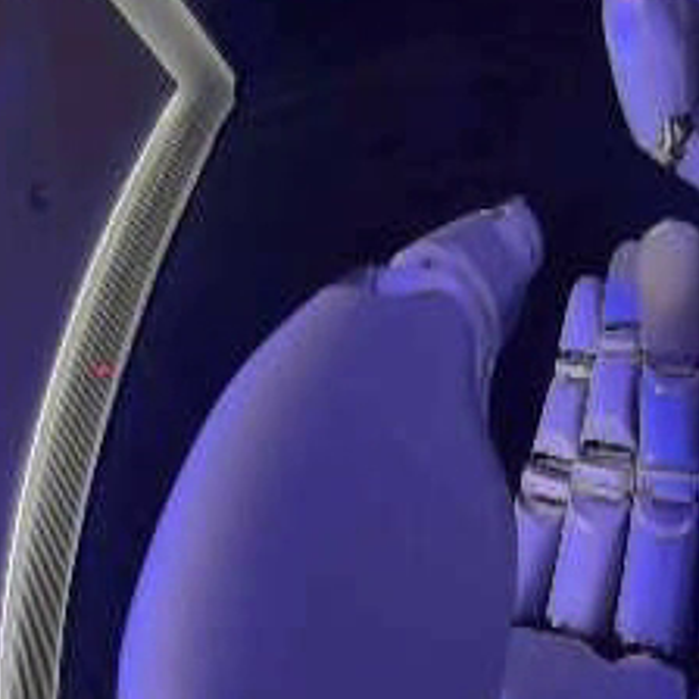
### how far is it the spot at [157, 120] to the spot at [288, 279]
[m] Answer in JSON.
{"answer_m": 0.88}

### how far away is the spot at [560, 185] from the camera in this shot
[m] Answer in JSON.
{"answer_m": 0.68}

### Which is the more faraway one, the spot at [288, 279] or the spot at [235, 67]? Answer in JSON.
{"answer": "spot at [235, 67]"}

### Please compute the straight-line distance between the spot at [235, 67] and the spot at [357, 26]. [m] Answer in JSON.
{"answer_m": 0.64}

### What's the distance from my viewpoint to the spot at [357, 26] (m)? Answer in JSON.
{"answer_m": 1.30}

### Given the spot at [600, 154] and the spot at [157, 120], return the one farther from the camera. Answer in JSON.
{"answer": "spot at [157, 120]"}

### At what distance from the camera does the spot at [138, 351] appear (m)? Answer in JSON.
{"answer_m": 1.25}

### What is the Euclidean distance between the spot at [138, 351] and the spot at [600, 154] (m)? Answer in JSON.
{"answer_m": 1.28}

